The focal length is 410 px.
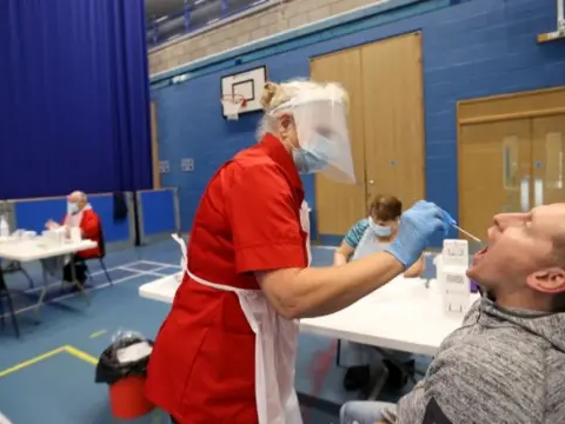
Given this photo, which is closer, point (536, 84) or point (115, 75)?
point (115, 75)

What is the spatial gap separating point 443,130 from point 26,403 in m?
4.95

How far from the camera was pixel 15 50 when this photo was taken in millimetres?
2838

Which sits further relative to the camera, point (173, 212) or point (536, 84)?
point (173, 212)

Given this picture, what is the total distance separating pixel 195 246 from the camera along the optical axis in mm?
995

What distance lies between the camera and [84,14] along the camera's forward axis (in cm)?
318

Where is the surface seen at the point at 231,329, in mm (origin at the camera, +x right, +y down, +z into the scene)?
(-122, 279, 975)

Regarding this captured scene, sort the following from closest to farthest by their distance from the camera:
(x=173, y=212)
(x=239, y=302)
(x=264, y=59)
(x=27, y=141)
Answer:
1. (x=239, y=302)
2. (x=27, y=141)
3. (x=264, y=59)
4. (x=173, y=212)

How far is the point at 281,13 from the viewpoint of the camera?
6.40 meters

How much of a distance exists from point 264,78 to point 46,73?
400cm

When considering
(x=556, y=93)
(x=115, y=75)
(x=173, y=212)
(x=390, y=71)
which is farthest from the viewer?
(x=173, y=212)

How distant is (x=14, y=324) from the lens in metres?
3.27

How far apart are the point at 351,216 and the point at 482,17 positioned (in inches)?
115

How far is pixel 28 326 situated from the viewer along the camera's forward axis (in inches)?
138

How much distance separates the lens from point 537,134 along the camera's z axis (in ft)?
15.1

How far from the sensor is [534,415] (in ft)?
2.25

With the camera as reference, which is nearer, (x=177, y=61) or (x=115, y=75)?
(x=115, y=75)

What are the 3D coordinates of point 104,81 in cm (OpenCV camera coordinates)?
(-147, -107, 336)

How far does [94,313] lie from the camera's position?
3750 millimetres

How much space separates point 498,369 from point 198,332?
0.64 meters

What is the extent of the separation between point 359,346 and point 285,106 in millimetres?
1680

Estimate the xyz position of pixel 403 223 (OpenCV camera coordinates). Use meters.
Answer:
(0.30, 0.03, 1.03)

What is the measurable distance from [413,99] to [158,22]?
611 centimetres
